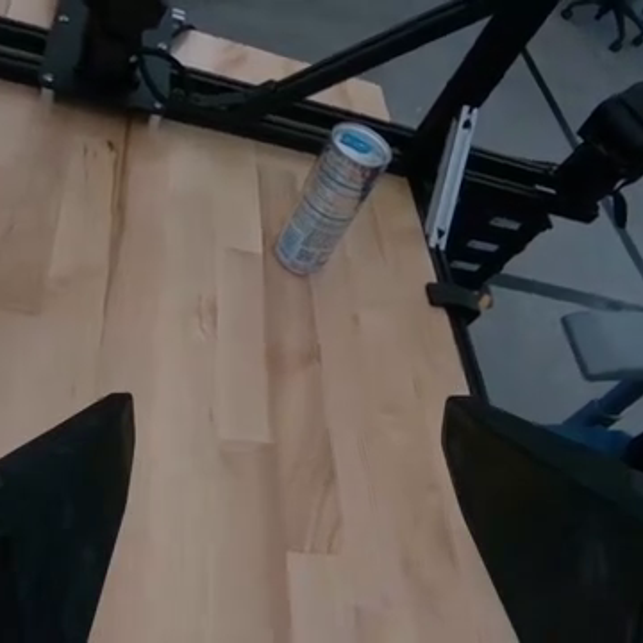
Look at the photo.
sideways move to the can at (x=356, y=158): Right by 3 inches.
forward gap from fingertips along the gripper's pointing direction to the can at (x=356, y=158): 14 inches.
